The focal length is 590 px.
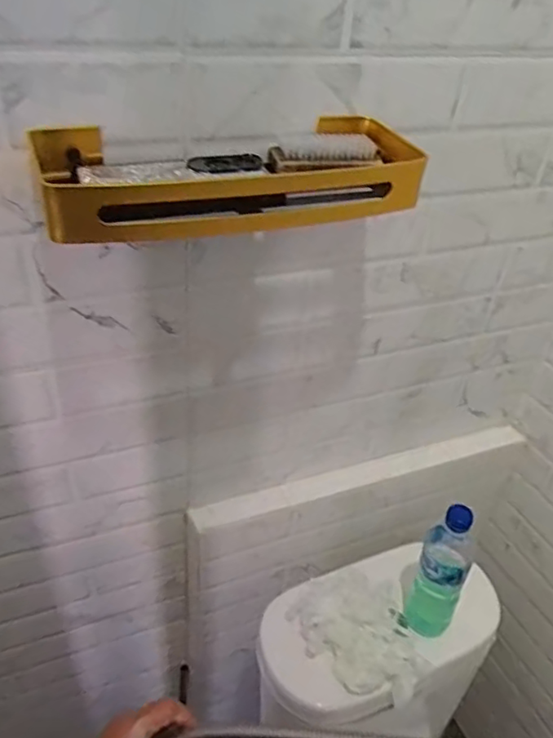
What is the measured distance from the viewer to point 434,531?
793 mm

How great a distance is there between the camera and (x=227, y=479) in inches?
33.82

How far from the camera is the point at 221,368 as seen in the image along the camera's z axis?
0.726 m

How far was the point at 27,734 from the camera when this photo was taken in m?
1.053

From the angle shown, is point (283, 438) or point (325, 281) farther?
point (283, 438)

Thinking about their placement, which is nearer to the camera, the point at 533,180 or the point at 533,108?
the point at 533,108

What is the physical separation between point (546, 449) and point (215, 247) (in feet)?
2.337

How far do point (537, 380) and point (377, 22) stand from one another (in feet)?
2.126

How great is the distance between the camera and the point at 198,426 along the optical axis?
30.60 inches

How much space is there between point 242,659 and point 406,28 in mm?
1088

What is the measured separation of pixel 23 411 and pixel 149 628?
55.6 cm

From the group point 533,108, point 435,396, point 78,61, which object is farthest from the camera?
point 435,396

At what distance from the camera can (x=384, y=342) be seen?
2.634 ft

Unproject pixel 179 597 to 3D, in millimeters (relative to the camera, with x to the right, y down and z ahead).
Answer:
(-164, 388, 1001)

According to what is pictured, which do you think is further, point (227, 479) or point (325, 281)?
point (227, 479)

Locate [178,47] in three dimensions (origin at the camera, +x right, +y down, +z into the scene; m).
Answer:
(-0.081, -0.266, 0.489)

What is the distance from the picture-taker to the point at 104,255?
0.567 m

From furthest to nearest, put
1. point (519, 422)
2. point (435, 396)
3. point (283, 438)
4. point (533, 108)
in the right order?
point (519, 422) > point (435, 396) > point (283, 438) > point (533, 108)

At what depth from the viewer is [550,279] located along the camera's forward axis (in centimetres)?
87.0

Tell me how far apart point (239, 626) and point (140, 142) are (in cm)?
83.0

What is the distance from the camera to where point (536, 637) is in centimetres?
111.5

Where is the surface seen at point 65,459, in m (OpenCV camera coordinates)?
(-0.255, 0.109, 0.713)

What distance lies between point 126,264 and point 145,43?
198mm
